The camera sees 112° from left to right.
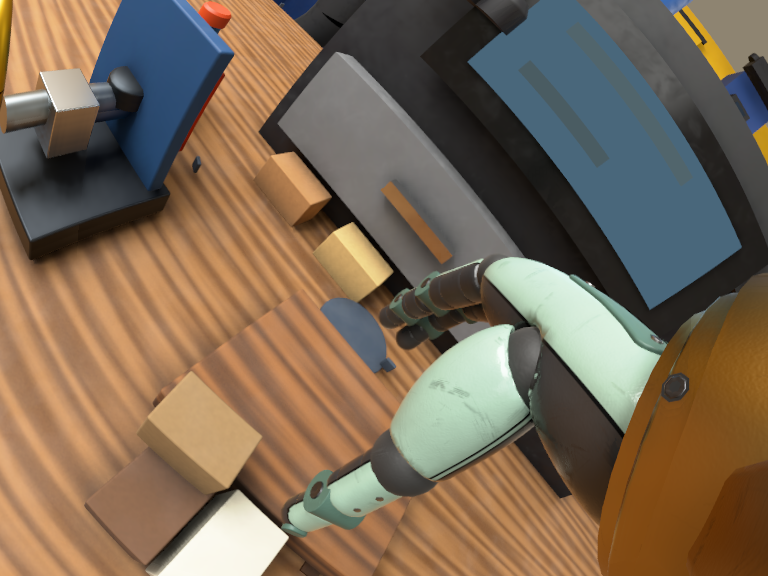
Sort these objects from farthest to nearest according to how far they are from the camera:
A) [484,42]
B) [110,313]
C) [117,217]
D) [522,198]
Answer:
[522,198] > [484,42] > [117,217] > [110,313]

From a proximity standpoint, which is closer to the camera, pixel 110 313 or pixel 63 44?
pixel 110 313

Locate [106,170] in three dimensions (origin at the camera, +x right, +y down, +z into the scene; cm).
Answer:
(-30.4, -12.9, 34.1)

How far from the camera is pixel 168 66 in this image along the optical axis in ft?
0.973

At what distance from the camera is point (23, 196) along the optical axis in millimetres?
253

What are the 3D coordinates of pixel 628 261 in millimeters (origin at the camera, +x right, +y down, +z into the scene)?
(313, -34, 434)

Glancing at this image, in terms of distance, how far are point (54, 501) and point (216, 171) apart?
46.6 cm

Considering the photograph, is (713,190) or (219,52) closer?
(219,52)

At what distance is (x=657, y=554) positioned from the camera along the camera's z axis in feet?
0.091

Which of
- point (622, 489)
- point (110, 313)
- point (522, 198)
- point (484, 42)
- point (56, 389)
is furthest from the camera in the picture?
point (522, 198)

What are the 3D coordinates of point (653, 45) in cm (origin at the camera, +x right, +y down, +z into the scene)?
(32.8, -29.5, 33.2)

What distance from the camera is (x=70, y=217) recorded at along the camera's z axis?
0.941 feet

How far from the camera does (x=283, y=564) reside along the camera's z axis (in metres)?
0.296

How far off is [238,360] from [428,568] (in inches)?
13.49

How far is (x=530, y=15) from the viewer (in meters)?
0.366

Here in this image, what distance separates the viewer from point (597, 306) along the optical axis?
0.234ft

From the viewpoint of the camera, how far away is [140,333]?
326 mm

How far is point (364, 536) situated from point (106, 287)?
0.352 m

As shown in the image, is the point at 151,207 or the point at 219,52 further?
the point at 151,207

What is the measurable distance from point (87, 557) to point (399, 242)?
0.529 meters

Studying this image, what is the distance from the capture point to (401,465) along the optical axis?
0.273ft

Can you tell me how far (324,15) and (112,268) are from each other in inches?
56.59

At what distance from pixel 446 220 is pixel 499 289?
44.1cm
